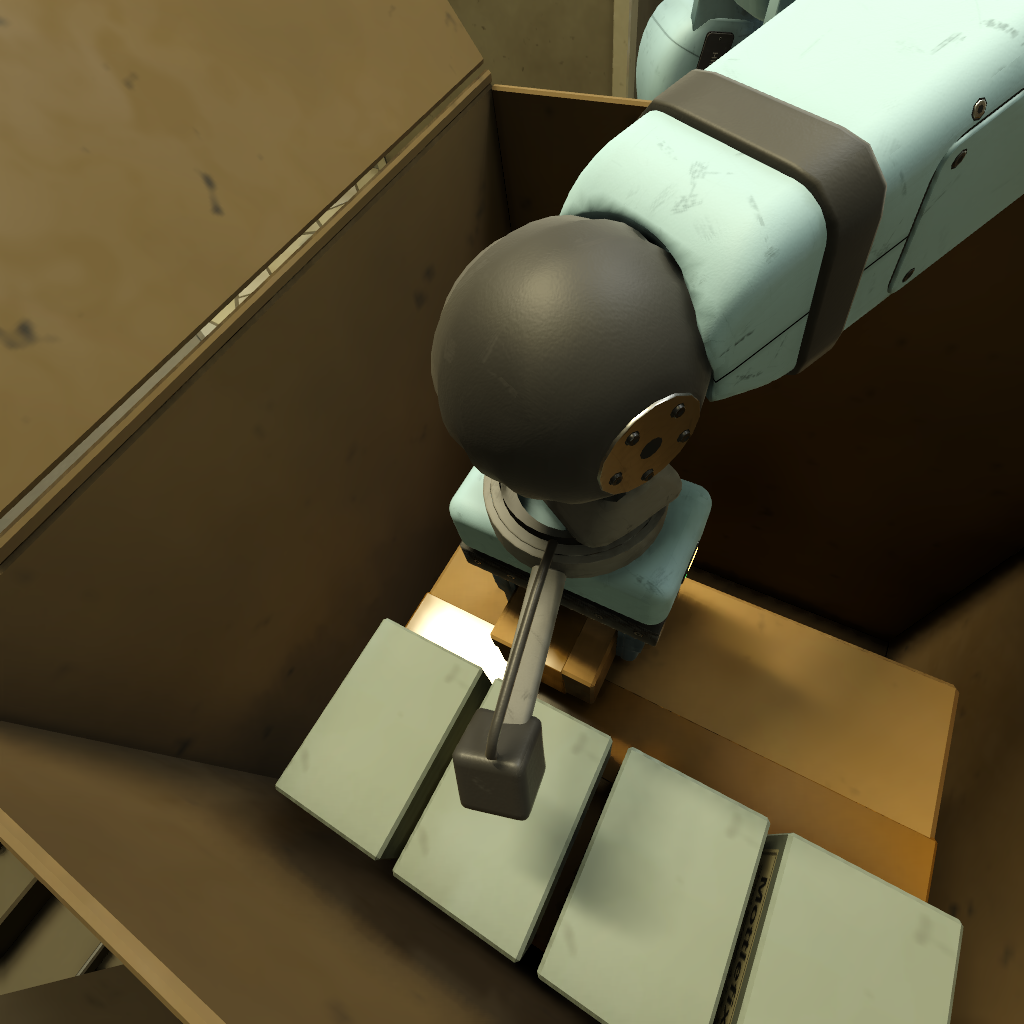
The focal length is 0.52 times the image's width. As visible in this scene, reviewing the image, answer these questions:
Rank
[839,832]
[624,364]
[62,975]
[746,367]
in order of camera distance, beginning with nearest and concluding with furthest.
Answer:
[624,364]
[746,367]
[839,832]
[62,975]

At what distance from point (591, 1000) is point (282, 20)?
419 millimetres

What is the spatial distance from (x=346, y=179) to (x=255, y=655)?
0.259 m

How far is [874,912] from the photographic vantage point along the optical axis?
20.3 cm

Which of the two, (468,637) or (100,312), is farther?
(468,637)

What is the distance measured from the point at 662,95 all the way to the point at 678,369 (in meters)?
0.075

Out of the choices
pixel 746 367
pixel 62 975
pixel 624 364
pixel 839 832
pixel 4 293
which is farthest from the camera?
pixel 62 975

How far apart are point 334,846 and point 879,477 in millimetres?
447

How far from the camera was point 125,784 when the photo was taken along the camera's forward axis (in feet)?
0.721

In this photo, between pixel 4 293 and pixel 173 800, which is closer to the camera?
pixel 4 293

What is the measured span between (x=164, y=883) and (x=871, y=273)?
0.862 feet

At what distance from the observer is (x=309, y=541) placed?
1.088 feet

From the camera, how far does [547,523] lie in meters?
0.214

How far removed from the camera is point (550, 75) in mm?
1515

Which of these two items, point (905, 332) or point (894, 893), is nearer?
point (894, 893)

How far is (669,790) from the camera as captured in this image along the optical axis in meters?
0.231

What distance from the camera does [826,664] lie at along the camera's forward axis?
29.6cm

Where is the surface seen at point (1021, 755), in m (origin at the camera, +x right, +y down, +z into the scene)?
(0.298, 0.142, 0.327)

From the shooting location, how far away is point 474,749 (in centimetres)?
17.4

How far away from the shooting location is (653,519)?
195 millimetres

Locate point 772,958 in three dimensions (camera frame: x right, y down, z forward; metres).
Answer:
(0.093, 0.160, 0.200)

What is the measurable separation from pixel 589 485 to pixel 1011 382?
0.328 metres

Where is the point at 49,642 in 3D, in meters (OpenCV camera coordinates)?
(-0.179, 0.050, 0.216)
